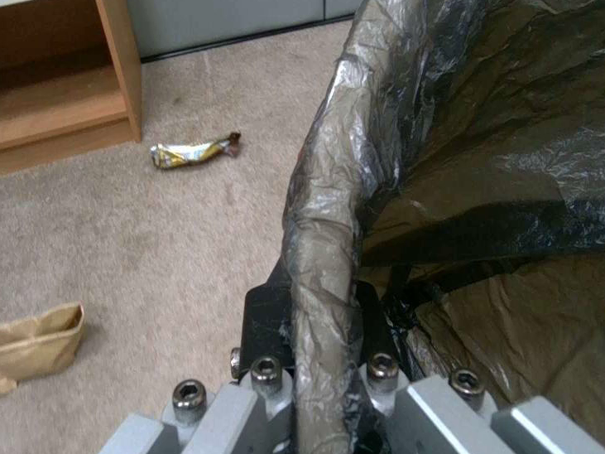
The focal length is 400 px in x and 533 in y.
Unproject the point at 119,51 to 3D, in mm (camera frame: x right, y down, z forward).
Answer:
(-425, -304, 907)

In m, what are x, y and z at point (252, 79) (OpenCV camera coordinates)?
(-0.141, -0.306, 1.121)

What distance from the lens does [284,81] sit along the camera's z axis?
1111 mm

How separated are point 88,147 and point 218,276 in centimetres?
49.8

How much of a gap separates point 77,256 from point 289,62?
2.264 feet

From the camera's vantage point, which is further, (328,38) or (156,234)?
(328,38)

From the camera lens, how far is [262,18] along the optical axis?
1259mm

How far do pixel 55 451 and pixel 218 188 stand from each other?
487 mm

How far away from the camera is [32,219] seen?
33.63 inches

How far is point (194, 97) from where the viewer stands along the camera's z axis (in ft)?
3.57

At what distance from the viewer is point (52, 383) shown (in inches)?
24.97

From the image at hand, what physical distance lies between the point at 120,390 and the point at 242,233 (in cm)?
31.3

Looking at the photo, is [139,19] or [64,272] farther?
[139,19]

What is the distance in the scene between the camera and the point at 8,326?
0.60m

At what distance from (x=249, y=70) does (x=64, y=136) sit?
50.7 centimetres

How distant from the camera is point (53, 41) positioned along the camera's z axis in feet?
3.59

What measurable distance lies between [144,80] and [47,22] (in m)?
0.28

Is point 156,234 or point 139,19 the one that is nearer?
point 156,234

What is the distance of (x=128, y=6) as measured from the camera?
112.0 centimetres

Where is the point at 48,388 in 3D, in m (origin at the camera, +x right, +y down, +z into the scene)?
(-0.423, 0.202, 0.629)

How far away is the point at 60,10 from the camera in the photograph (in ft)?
3.46
